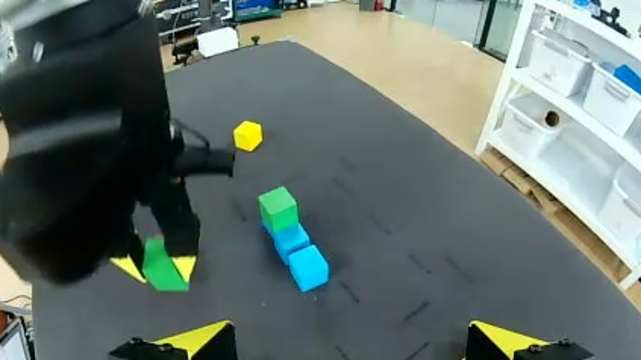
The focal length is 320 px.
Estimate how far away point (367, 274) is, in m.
0.34
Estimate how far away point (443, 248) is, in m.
0.37
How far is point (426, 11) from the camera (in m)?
3.22
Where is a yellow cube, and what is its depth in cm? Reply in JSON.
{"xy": [247, 135], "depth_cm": 43.3}
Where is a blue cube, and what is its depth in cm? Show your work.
Location: (308, 263)
Edges: (300, 249), (318, 286)
Apparent size = √((318 - 300)² + (286 - 249)²) = 41 px
Physical size ≈ 4.1 cm
Distance = focal length · physical size / apparent size = 320 · 4.1 / 41 = 32.0 cm
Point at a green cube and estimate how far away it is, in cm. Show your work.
Location: (278, 206)
Edges: (271, 190), (285, 227)
Apparent size = √((285 - 271)² + (227 - 190)²) = 40 px
Physical size ≈ 4.0 cm
Distance = focal length · physical size / apparent size = 320 · 4.0 / 40 = 32.0 cm
